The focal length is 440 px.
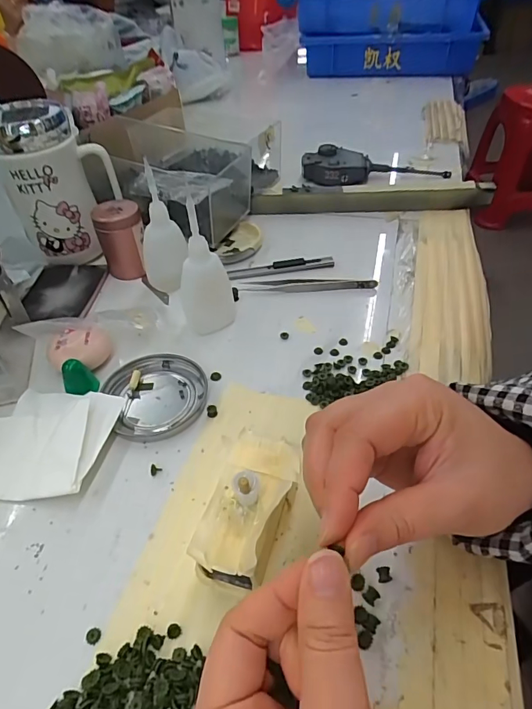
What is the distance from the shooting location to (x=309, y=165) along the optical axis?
58.3 cm

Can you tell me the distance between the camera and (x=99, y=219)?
1.354ft

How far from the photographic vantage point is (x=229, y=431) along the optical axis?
0.308 meters

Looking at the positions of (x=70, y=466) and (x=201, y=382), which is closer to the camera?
(x=70, y=466)

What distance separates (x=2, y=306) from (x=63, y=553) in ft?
0.628

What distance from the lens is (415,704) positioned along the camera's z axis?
19.2 cm

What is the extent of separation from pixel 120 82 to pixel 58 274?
12.51 inches

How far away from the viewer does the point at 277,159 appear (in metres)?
0.599

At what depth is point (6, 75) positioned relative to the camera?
470 millimetres

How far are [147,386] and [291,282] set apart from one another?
0.553 feet

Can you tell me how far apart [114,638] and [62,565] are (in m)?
0.055

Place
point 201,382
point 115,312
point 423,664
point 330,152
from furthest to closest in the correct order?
point 330,152 → point 115,312 → point 201,382 → point 423,664

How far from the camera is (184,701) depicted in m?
0.192

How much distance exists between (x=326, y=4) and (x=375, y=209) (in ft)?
1.856

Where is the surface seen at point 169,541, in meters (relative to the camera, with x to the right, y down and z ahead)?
(-0.057, 0.110, 0.252)

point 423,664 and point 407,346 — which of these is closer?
point 423,664

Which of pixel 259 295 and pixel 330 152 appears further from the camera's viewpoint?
pixel 330 152

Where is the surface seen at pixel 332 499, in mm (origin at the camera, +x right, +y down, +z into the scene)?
(25, 56, 165)

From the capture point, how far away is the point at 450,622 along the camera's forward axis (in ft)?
0.707

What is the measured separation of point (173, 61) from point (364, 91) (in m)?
0.387

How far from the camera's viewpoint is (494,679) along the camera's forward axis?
0.198 metres

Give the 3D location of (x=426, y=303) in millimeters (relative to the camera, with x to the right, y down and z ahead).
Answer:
(142, -44, 392)

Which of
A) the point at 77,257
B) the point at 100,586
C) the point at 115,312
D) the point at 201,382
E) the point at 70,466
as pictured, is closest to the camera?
the point at 100,586
